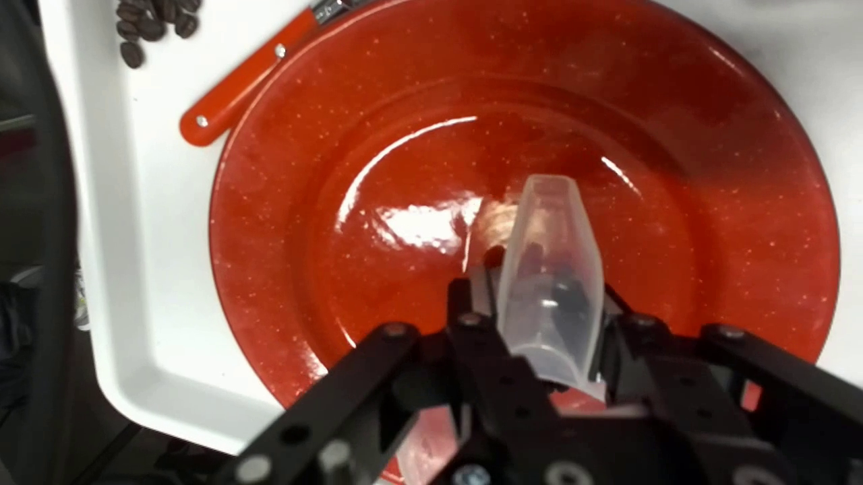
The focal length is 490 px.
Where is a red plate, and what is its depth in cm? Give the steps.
Position in the image: (448, 96)
Opposite edges: (211, 214), (818, 162)
Apparent size = √((818 − 211)² + (214 − 162)²) = 609 px
Actual size ≈ 23.5 cm
Distance = focal length × actual size / apparent size = 490 × 23.5 / 609 = 18.9 cm
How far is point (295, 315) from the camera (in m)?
0.252
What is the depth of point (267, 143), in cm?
20.8
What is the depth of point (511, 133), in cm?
19.9
